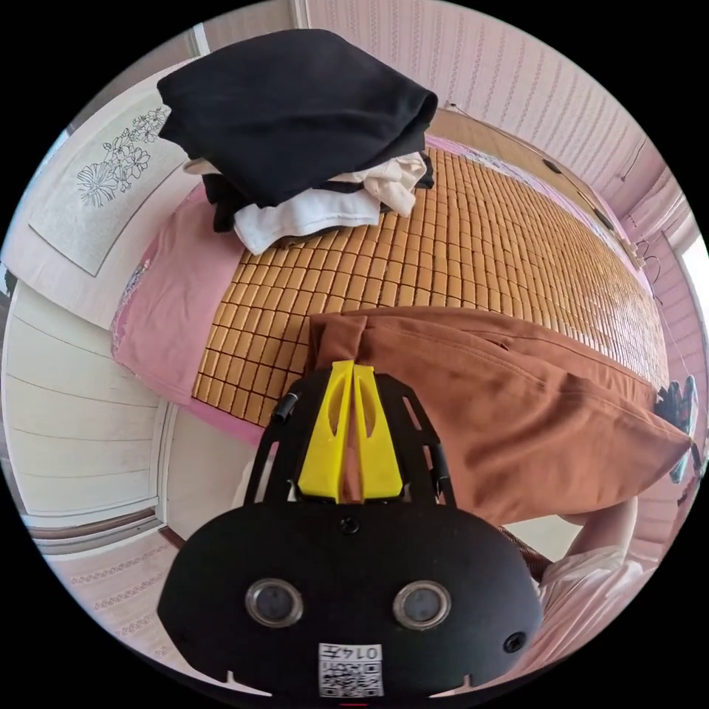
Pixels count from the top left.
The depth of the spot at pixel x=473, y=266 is 294 mm.
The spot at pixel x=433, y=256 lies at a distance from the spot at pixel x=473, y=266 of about 72 mm.
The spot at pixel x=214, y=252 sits 248 mm from the camera.
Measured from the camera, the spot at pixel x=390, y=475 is 64 mm away.
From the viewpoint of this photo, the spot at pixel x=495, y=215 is 335 mm away.
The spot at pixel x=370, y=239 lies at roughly 301 mm from the camera.
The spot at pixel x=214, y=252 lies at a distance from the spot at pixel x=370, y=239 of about 248 mm.
